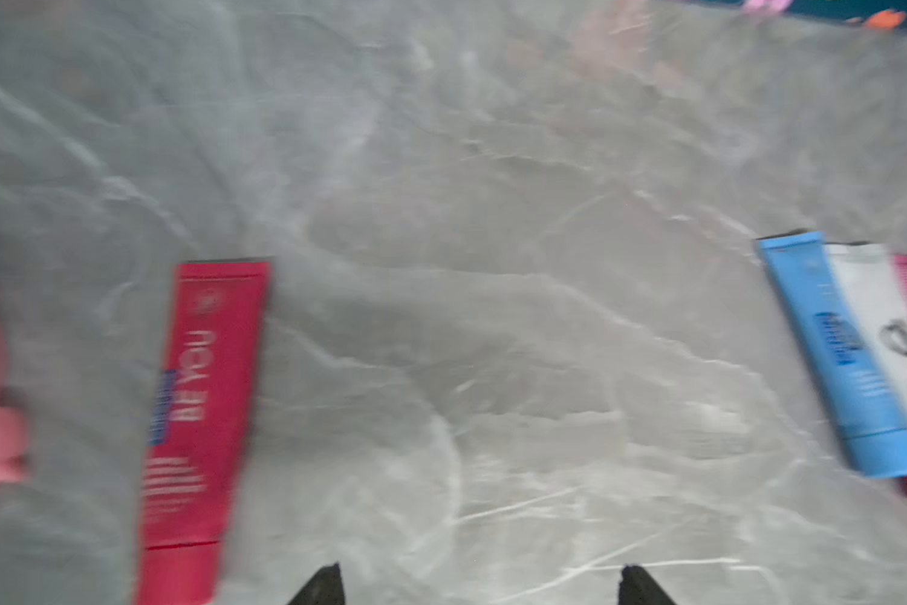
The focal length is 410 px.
After the blue toothpaste tube at <880, 441> and the pink toothpaste tube at <211, 350> trade places, the pink toothpaste tube at <211, 350> ends up on which side of where it started in the image, right or left?

right

Which of the pink toothpaste tube at <211, 350> or the blue toothpaste tube at <880, 441> has the larger y coordinate if y increases downward in the image?

the blue toothpaste tube

Of the blue toothpaste tube at <880, 441> and the pink toothpaste tube at <211, 350>, how many sit further left in the photo than the pink toothpaste tube at <211, 350>: none or one?

none

